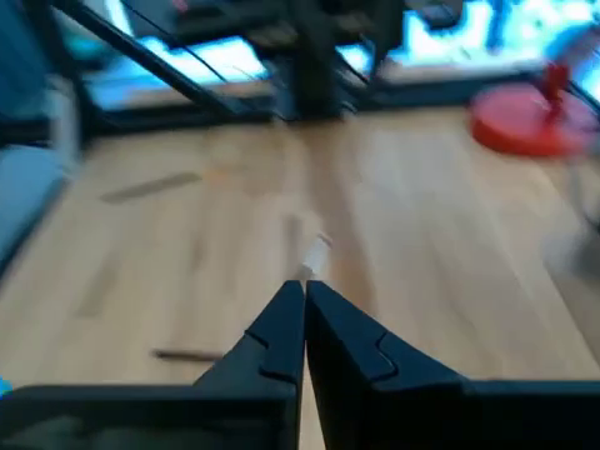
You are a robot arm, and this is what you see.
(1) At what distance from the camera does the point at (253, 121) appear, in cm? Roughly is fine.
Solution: approximately 64 cm
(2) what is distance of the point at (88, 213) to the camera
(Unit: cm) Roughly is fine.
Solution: approximately 51 cm
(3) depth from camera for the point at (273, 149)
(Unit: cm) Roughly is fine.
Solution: approximately 58 cm
